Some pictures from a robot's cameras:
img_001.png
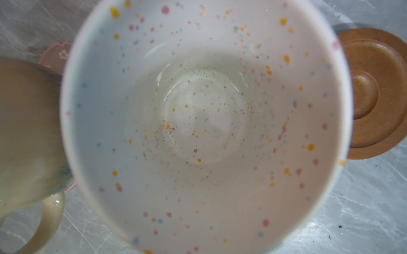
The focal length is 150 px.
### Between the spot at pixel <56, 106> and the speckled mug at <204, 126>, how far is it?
Looks like 10.5 centimetres.

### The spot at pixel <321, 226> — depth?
Approximately 15.7 centimetres.

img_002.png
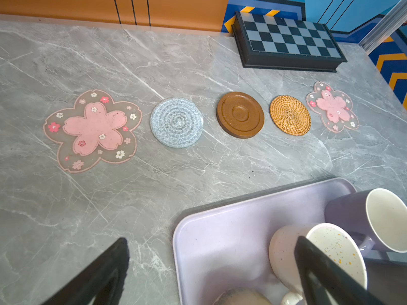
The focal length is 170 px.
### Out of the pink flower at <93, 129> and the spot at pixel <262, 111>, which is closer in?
The pink flower at <93, 129>, it seems.

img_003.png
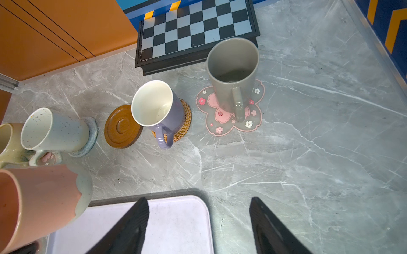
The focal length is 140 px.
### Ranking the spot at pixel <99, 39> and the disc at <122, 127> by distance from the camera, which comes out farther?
That's the spot at pixel <99, 39>.

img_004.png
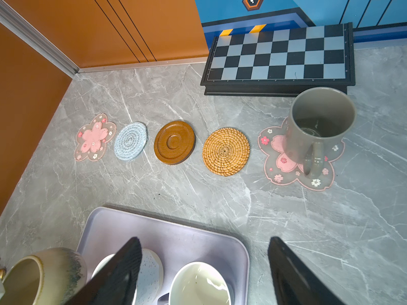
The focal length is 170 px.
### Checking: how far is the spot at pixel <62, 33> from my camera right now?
Close to 58.5 centimetres.

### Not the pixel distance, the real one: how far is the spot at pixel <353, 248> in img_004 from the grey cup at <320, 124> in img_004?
About 19.3 centimetres, straight-line.

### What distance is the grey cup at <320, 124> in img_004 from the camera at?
Looks like 30.7 centimetres.

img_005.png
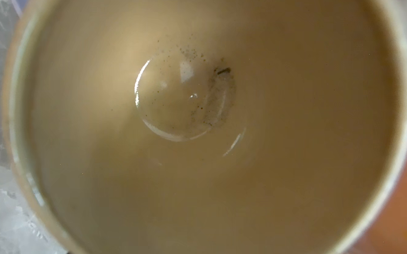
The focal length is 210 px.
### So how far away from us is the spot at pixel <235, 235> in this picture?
Roughly 6.8 centimetres from the viewpoint.

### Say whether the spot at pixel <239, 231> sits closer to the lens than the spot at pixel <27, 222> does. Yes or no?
yes

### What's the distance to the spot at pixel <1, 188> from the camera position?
The camera is 12.7 centimetres from the spot at pixel <1, 188>.

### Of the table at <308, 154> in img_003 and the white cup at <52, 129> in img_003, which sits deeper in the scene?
It's the white cup.

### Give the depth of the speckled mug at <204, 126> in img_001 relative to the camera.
The speckled mug at <204, 126> in img_001 sits about 13.9 centimetres away.

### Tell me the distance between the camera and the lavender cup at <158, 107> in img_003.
34.0 centimetres or so.

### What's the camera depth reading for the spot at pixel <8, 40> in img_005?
I'd estimate 10.5 centimetres.

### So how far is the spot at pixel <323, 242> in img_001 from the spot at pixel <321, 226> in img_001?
Close to 1.7 centimetres.

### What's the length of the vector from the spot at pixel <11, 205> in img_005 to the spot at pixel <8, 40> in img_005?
Best guess: 11.4 centimetres.

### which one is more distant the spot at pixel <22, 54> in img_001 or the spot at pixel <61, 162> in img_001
the spot at pixel <22, 54> in img_001

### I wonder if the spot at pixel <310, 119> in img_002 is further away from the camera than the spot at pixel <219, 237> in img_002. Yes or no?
yes

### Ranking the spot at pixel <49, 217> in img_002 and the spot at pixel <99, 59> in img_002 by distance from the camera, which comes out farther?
The spot at pixel <99, 59> in img_002 is deeper.

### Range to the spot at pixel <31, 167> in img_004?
Somewhere near 57.3 centimetres.

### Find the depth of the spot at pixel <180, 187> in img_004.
Somewhere near 39.2 centimetres.

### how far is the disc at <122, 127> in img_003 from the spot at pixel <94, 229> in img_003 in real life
roughly 21.9 centimetres

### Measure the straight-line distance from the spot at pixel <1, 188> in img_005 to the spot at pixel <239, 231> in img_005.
About 17.2 centimetres.

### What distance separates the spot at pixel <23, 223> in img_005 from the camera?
About 13.7 centimetres.

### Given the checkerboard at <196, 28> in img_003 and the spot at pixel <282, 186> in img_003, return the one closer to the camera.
The spot at pixel <282, 186> in img_003 is in front.

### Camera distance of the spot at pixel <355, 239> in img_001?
15.6 centimetres from the camera.

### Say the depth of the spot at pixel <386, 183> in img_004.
Approximately 28.6 centimetres.

